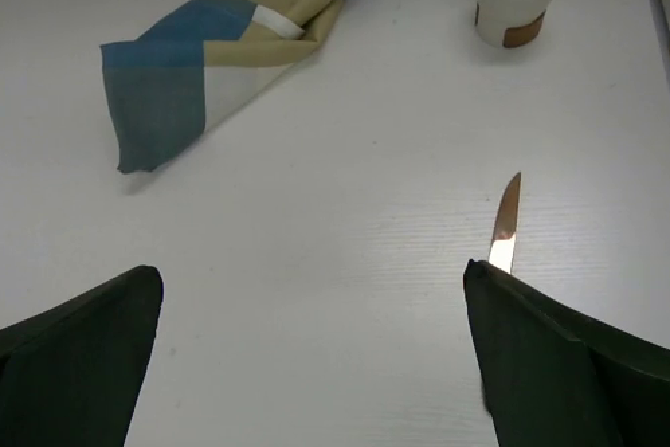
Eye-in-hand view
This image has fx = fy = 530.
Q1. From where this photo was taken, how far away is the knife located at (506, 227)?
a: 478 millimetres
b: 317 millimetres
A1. a

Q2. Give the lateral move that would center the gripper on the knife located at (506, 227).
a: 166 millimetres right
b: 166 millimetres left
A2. a

